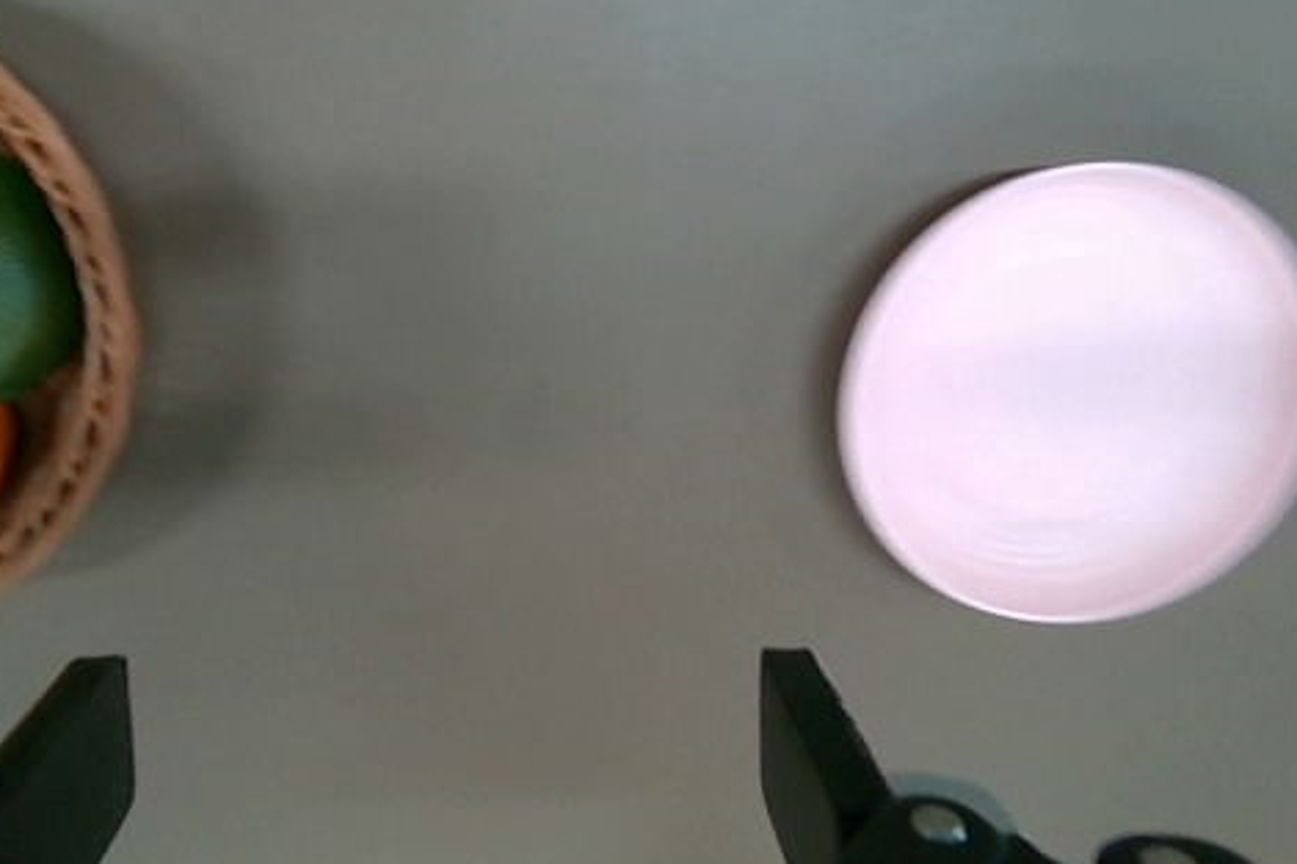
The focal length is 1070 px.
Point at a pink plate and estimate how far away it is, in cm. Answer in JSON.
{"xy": [1091, 368], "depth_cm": 45.2}
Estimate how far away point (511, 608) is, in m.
0.478
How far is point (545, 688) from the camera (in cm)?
48.5
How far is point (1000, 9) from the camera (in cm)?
43.1
